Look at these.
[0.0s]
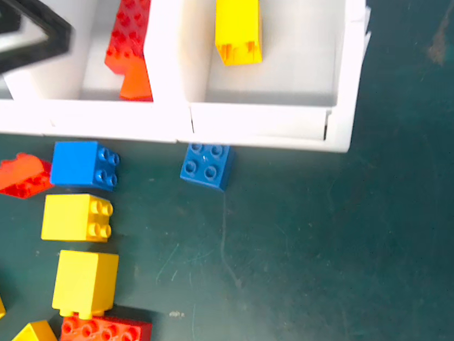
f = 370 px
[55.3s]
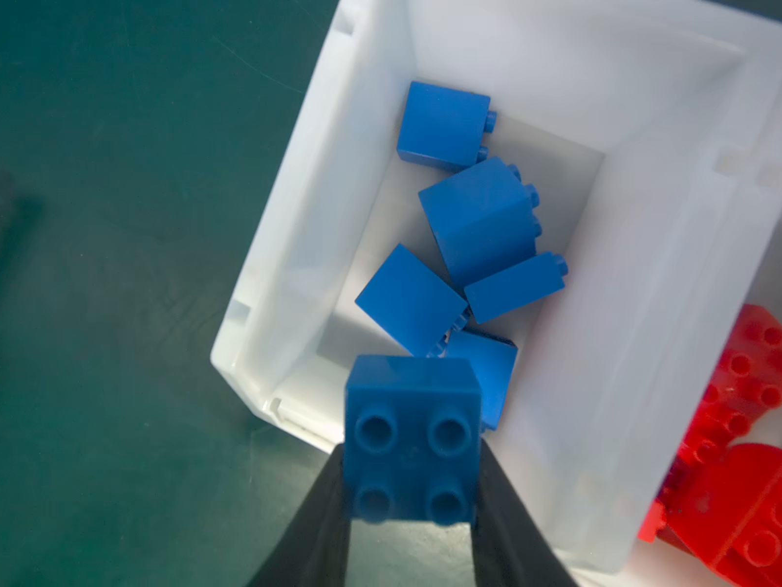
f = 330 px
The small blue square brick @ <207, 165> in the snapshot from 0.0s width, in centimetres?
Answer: That'd be about 3.5 cm.
